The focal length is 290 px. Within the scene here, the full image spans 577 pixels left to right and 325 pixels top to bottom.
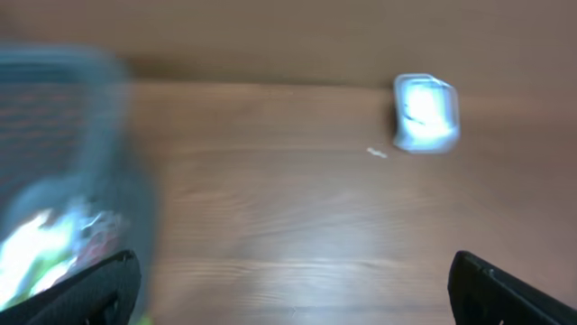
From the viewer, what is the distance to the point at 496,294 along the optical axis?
0.069 metres

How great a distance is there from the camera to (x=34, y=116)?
1.520ft

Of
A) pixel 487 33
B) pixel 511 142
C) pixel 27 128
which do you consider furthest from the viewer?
pixel 511 142

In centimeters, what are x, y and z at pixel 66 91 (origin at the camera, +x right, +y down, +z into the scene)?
(-37.7, -12.2, 48.8)

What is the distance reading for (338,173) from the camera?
1.873 feet

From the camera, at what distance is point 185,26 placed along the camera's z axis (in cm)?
54.2

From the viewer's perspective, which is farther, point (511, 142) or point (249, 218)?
point (511, 142)

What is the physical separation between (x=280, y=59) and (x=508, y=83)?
1.654 ft

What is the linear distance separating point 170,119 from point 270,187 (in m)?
0.255

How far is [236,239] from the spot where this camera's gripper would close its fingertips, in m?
0.429

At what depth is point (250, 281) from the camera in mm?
475

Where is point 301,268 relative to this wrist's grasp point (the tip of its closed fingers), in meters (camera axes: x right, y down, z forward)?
(0.021, 0.141, 0.394)

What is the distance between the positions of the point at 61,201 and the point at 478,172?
0.775m

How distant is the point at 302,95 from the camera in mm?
651

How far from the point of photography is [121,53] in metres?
0.602

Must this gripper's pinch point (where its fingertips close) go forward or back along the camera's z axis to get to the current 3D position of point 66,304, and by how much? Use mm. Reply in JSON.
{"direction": "back", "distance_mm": 30}

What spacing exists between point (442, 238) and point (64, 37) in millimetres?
817

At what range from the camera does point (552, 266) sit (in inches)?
20.34

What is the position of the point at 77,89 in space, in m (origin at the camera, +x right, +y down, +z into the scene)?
(-0.364, -0.127, 0.496)

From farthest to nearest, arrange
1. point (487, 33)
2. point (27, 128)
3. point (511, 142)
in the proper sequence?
point (511, 142)
point (487, 33)
point (27, 128)

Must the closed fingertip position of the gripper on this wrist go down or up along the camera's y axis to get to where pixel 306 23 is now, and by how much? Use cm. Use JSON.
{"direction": "up", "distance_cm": 28.6}

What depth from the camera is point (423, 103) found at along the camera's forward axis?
55.8 cm

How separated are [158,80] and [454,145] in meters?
0.658

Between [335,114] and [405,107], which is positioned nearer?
[405,107]

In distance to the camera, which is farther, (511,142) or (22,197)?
(511,142)

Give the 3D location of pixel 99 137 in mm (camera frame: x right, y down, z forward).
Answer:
(-323, -44, 494)

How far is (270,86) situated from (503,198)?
0.529 m
